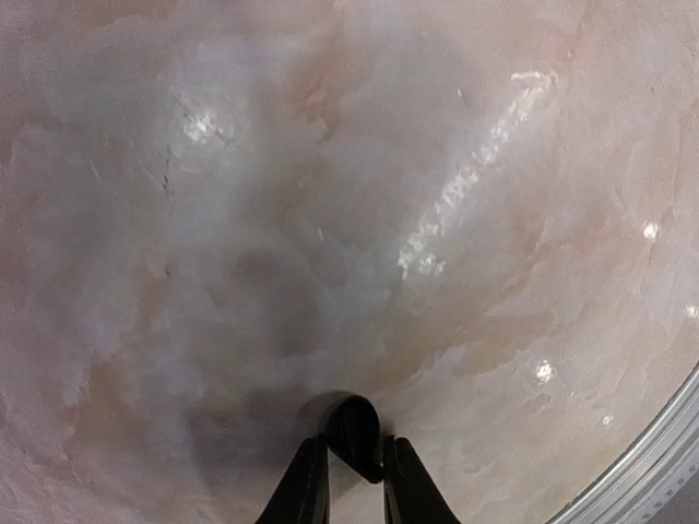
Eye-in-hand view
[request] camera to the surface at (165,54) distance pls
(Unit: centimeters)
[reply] About 5.9 cm
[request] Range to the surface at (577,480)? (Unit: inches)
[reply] About 4.9 in
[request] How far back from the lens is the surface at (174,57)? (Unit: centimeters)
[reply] About 5.9 cm
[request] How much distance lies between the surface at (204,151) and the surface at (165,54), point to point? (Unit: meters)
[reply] About 0.021 m
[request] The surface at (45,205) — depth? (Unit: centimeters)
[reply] About 6.3 cm
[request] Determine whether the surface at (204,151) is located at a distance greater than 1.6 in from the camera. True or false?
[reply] True
